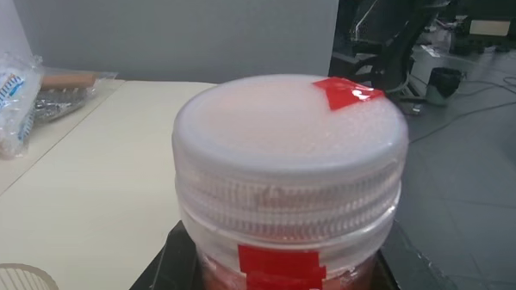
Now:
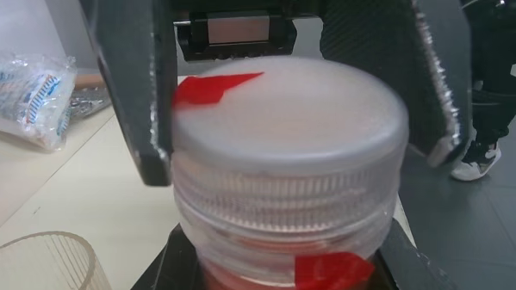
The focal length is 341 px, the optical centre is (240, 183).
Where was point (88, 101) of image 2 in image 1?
[55, 103]
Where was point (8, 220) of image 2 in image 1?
out of view
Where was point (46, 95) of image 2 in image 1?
[8, 96]
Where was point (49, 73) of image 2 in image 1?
[12, 72]
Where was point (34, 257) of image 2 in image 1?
out of view
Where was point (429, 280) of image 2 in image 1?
on the gripper
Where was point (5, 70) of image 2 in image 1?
out of view
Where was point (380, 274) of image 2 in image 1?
on the gripper
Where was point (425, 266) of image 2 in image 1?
on the gripper
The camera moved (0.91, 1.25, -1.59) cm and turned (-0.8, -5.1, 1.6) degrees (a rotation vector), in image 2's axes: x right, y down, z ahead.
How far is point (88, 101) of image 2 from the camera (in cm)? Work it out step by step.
In image 1: (55, 103)
Lens distortion: small
With the camera's turn undone = (55, 103) rotated by (0.8, 5.1, -1.6) degrees = (90, 106)
Shift in y = 106 - 101 = 5 px, too small to triangulate
Depth ~ 51.9 cm
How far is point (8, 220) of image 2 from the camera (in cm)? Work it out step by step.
In image 1: out of view, so can't triangulate
Depth ~ 34.1 cm
